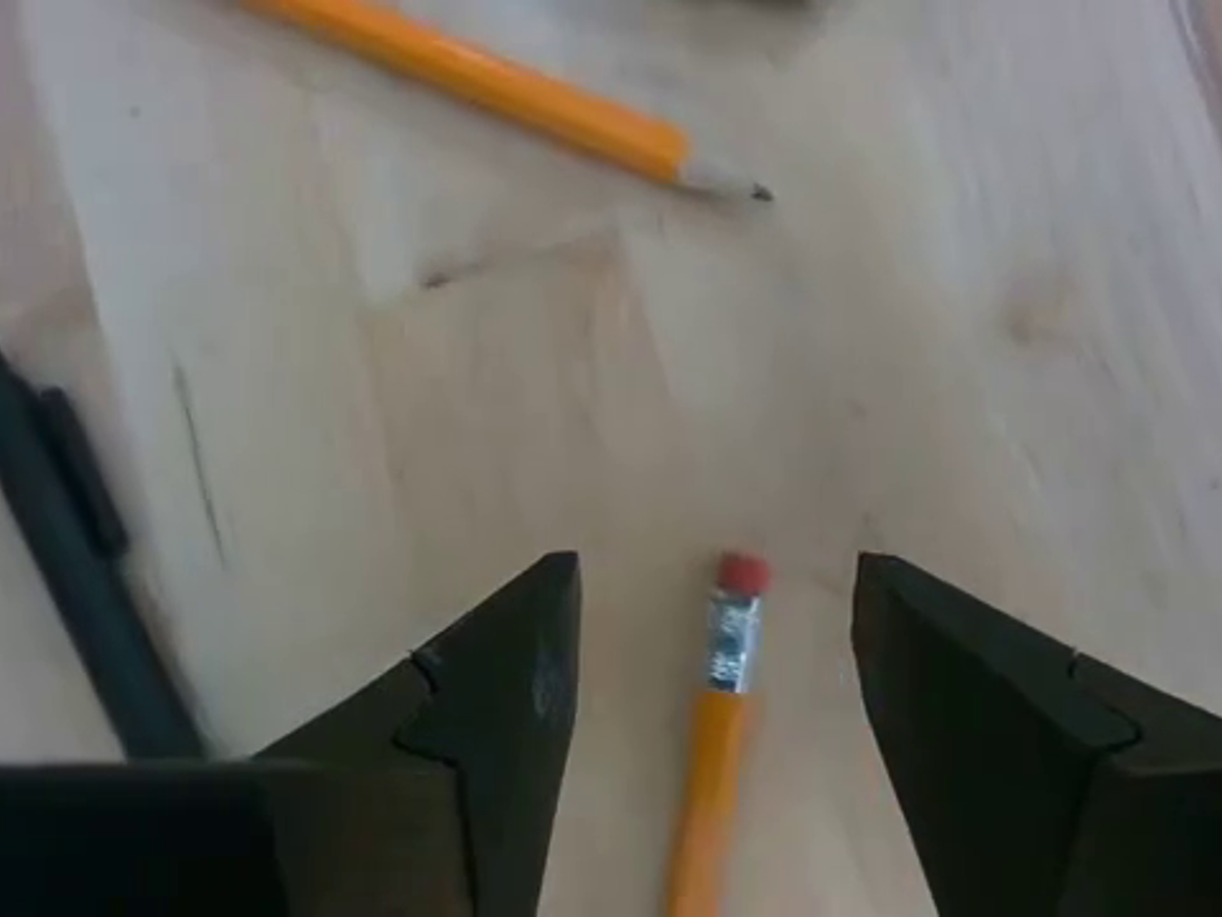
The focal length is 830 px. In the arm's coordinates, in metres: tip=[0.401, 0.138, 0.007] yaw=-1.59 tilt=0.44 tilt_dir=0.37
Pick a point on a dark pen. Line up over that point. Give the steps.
Dark pen: at (62, 551)
Where the gripper would land: (739, 582)
Offset right in the picture: about -0.108 m
Offset up in the picture: about 0.003 m
Picture right, in the arm's axes = (cos(yaw), sin(yaw)) = (cos(-1.59), sin(-1.59)) = (-0.019, -1.000)
Picture up, in the arm's axes = (-sin(yaw), cos(yaw)) = (1.000, -0.019)
Move = offset right * picture right + offset up * picture up = -0.108 * (-0.019, -1.000) + 0.003 * (1.000, -0.019) = (0.005, 0.108) m
Goal = tip + move = (0.401, 0.138) + (0.005, 0.108) = (0.406, 0.246) m
Distance to move = sqrt(0.005^2 + 0.108^2) = 0.108 m
Lined up already (within 0.02 m)? 0.108 >= 0.02, so no
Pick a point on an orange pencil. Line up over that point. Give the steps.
Orange pencil: at (711, 727)
Where the gripper would land: (739, 582)
Offset right in the picture: about -0.004 m
Offset up in the picture: about -0.021 m
Picture right, in the arm's axes = (cos(yaw), sin(yaw)) = (cos(-1.59), sin(-1.59)) = (-0.019, -1.000)
Picture up, in the arm's axes = (-sin(yaw), cos(yaw)) = (1.000, -0.019)
Move = offset right * picture right + offset up * picture up = -0.004 * (-0.019, -1.000) + (-0.021) * (1.000, -0.019) = (-0.021, 0.004) m
Goal = tip + move = (0.401, 0.138) + (-0.021, 0.004) = (0.380, 0.142) m
Distance to move = sqrt((-0.021)^2 + 0.004^2) = 0.021 m
Lined up already (within 0.02 m)? 0.021 >= 0.02, so no
